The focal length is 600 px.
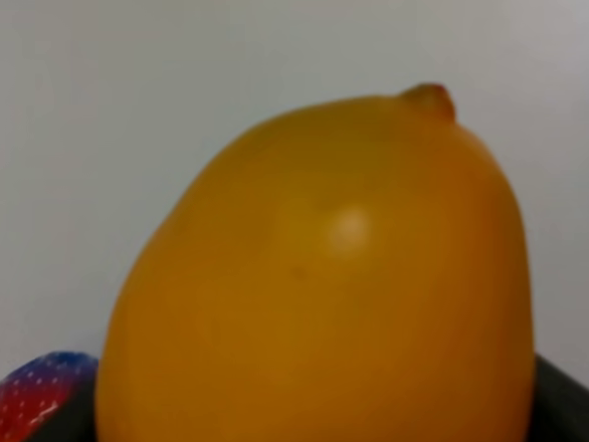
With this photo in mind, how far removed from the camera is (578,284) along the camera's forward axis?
0.267 metres

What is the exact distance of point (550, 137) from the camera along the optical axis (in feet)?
0.908

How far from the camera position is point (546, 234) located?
0.898ft

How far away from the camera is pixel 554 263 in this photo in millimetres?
271

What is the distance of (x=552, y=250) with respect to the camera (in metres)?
0.272

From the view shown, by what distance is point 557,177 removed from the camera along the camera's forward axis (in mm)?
274
